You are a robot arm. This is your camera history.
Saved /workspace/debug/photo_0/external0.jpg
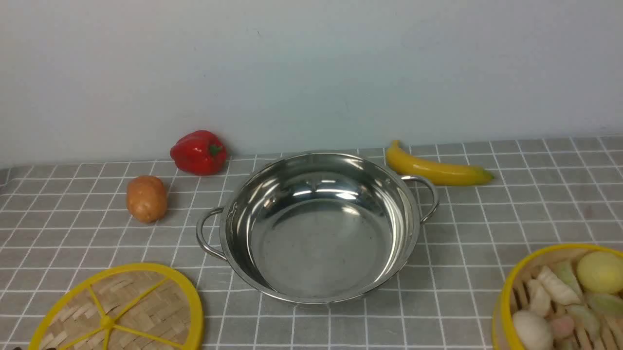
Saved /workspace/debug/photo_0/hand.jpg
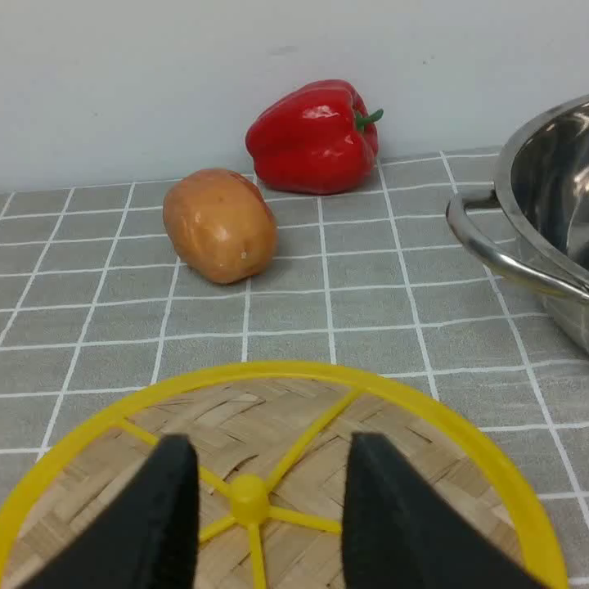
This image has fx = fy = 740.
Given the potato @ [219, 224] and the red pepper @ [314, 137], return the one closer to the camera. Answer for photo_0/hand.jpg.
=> potato
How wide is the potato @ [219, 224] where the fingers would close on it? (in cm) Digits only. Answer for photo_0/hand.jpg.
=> 6.0
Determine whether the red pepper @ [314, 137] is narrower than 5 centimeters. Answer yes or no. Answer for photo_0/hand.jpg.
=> No.
